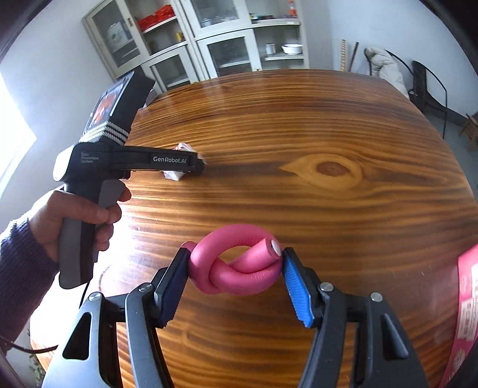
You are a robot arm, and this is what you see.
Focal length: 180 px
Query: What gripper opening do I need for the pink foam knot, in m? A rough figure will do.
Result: 0.06
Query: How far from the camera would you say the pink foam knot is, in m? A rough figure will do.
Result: 0.11
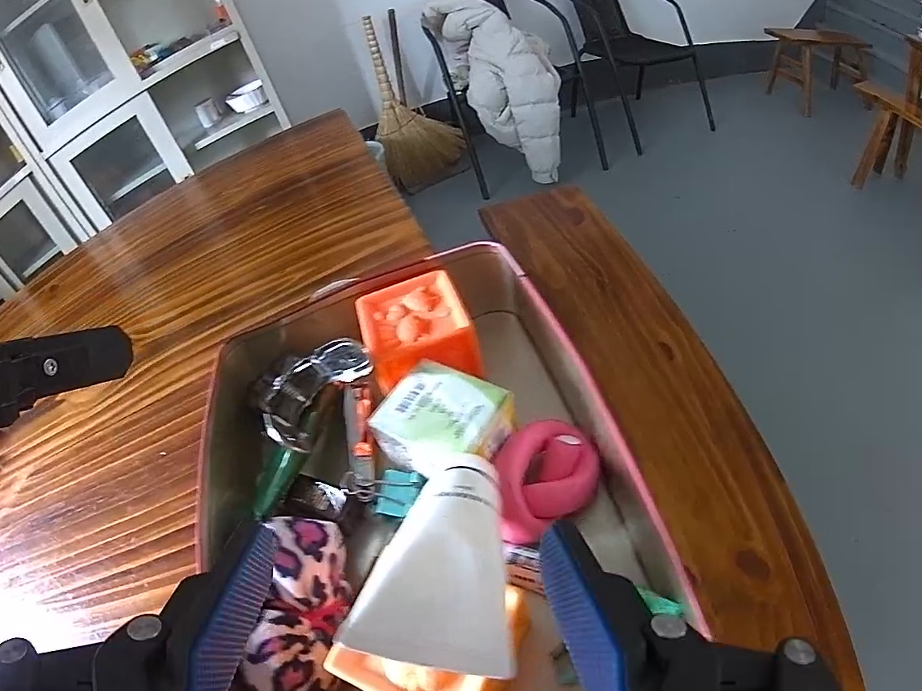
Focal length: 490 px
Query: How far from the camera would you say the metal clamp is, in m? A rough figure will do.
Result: 0.26
